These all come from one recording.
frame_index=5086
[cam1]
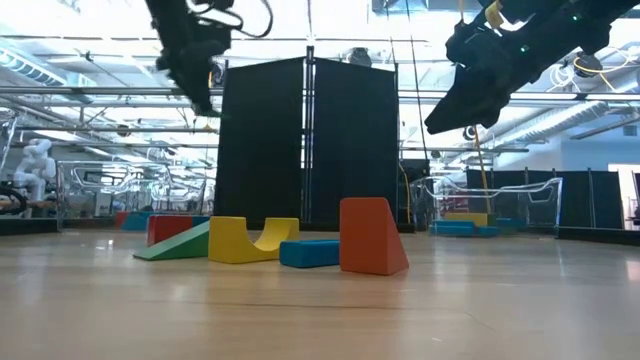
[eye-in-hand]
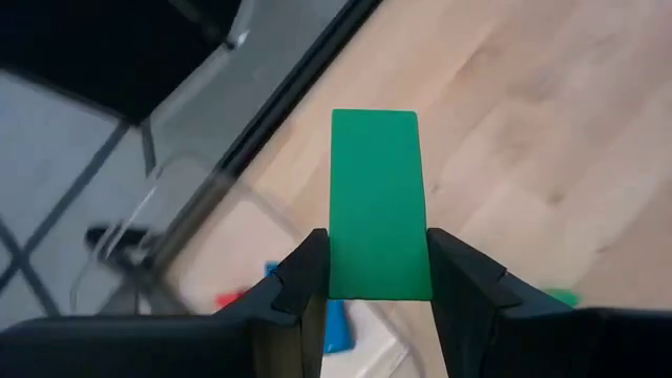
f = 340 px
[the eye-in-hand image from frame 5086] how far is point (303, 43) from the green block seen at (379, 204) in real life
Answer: ~125.6 centimetres
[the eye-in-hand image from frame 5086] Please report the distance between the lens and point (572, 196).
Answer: ~28.1 centimetres
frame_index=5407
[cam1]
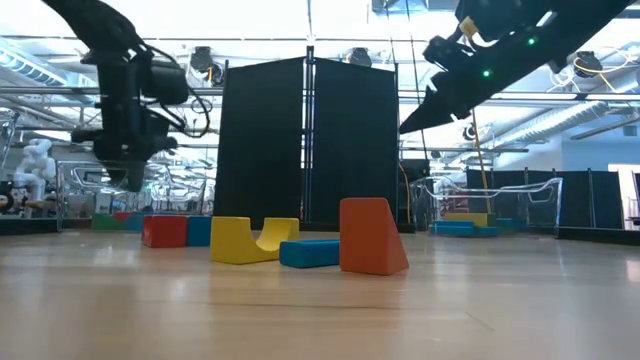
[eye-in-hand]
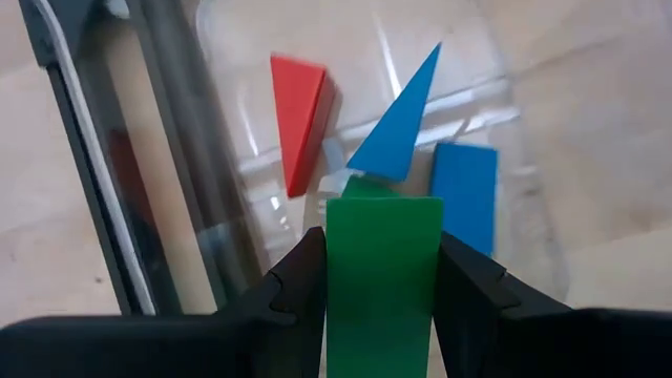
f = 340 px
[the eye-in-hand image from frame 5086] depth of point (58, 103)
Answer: ~167.6 centimetres
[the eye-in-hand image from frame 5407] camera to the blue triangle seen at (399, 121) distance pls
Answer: ~14.2 centimetres
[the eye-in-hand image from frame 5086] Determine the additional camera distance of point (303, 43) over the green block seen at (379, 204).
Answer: ~112.4 centimetres
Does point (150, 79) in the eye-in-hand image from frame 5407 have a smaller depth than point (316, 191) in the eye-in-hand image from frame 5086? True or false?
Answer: True
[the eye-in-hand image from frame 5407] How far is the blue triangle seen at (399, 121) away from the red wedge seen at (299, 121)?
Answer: ~4.3 centimetres
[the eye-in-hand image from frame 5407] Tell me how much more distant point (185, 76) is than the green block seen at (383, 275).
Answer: ~8.4 centimetres
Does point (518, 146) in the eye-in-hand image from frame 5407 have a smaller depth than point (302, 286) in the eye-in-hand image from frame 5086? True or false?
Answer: False
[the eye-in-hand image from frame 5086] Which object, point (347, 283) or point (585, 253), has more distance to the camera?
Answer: Point (585, 253)
